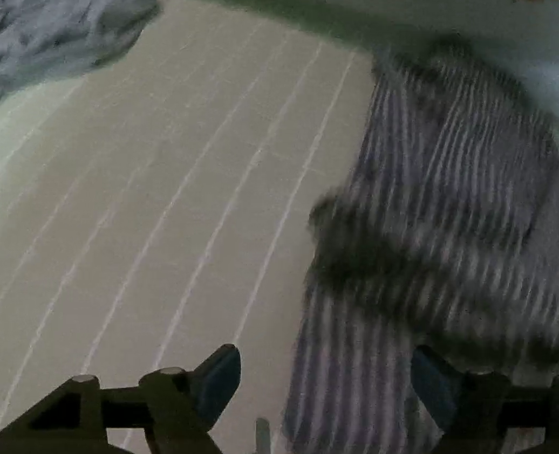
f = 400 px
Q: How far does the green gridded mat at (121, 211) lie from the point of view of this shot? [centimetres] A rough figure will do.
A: Maybe 26cm.
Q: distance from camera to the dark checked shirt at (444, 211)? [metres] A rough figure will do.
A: About 0.27m from the camera.
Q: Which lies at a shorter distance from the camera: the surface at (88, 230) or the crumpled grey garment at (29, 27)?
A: That would be the surface at (88, 230).
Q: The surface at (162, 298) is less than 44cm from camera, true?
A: Yep
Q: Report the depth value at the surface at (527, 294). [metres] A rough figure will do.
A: Roughly 0.22m.
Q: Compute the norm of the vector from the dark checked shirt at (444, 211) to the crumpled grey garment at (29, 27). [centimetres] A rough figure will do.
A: Approximately 44cm.
